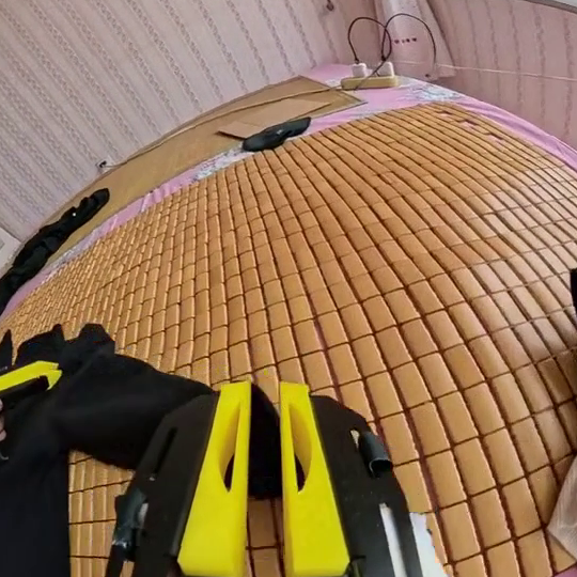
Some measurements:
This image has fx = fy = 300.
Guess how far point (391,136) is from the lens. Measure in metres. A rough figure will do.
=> 0.55 metres
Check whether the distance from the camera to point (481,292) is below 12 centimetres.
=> no
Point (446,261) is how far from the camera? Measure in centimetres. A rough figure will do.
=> 29 centimetres
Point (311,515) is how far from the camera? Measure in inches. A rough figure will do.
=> 2 inches
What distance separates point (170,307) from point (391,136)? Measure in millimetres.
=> 513 millimetres
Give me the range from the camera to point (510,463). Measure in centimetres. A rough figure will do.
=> 15 centimetres
